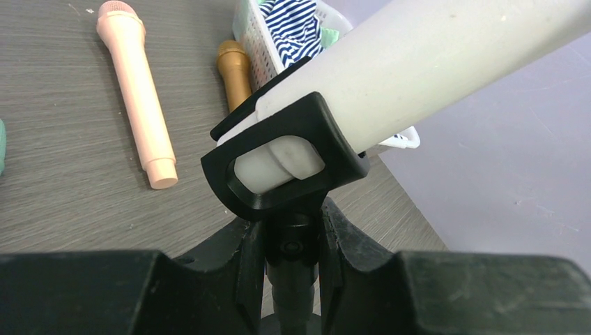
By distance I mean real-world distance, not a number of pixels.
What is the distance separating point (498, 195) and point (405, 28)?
0.559 m

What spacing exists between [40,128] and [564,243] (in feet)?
2.339

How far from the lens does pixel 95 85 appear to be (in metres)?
0.315

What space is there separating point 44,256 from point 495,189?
61.8 cm

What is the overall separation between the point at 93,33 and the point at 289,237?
1.262 ft

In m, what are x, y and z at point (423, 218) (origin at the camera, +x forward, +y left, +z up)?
(0.566, -0.242, -0.092)

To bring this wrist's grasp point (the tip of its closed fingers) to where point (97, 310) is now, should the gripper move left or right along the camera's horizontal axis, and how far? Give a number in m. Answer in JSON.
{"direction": "left", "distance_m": 0.017}

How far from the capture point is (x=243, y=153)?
8.9 centimetres

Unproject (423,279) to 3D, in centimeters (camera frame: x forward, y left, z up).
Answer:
(3.3, -1.4, -1.2)

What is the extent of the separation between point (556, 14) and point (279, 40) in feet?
1.169

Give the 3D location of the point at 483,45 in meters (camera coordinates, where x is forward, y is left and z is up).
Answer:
(0.071, -0.045, 0.030)

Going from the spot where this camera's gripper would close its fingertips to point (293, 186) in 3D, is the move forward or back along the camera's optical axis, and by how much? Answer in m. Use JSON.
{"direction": "back", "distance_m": 0.053}

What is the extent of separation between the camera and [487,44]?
0.232ft

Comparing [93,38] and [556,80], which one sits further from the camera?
[556,80]

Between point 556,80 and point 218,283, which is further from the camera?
point 556,80

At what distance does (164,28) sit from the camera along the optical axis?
0.430 meters

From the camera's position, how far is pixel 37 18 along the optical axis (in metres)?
0.318

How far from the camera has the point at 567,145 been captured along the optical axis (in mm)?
449

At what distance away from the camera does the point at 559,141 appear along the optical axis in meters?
0.453

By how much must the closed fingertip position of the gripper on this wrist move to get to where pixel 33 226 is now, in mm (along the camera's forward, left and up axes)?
(70, 191, -24)

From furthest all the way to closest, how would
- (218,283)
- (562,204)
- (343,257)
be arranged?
(562,204), (343,257), (218,283)

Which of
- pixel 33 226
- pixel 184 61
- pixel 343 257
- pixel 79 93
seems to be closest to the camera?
pixel 343 257

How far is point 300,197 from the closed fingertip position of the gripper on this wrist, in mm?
56

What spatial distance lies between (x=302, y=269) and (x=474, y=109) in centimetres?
51.4

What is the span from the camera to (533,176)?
484 mm

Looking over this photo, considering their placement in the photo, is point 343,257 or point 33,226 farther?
point 33,226

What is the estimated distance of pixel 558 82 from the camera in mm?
438
